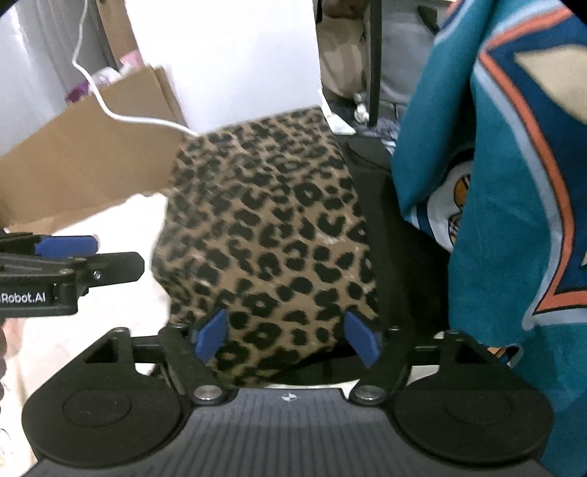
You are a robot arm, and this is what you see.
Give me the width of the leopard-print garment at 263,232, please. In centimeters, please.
Around 21.1 cm across.
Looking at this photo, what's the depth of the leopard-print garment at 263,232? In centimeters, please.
Maybe 25.4 cm.
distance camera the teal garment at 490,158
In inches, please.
Maybe 4.9 in.
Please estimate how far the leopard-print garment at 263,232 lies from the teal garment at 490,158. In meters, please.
0.195 m
